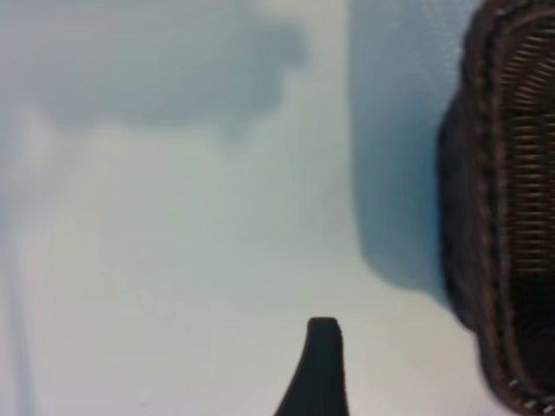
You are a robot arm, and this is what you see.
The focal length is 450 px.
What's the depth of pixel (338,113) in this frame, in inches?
11.7 inches

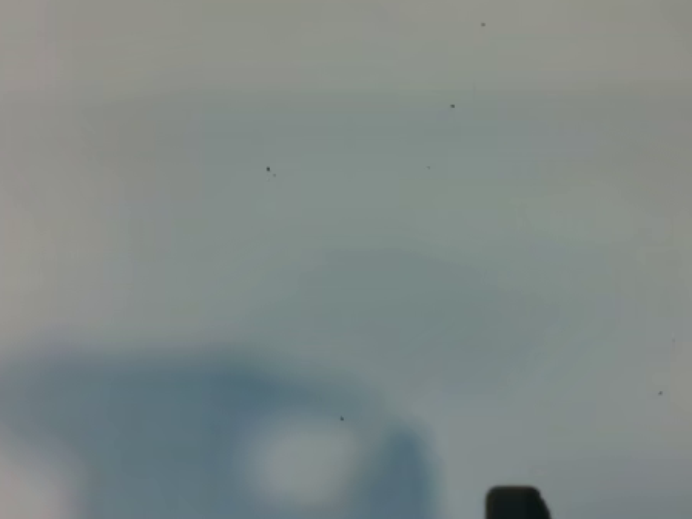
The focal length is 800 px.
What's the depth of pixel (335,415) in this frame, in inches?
12.8 inches

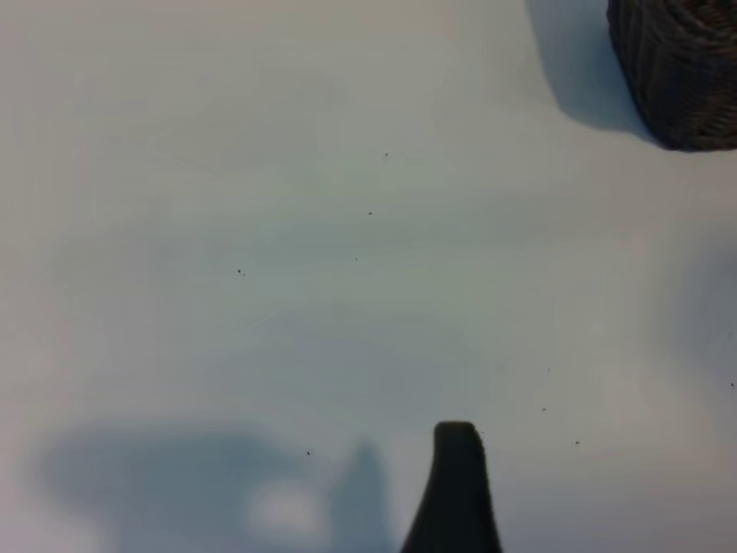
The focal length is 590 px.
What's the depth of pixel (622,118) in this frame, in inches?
17.1 inches

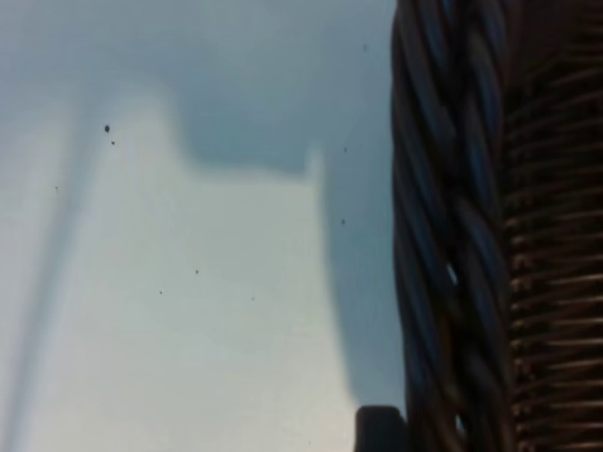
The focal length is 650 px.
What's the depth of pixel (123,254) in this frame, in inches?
8.4 inches

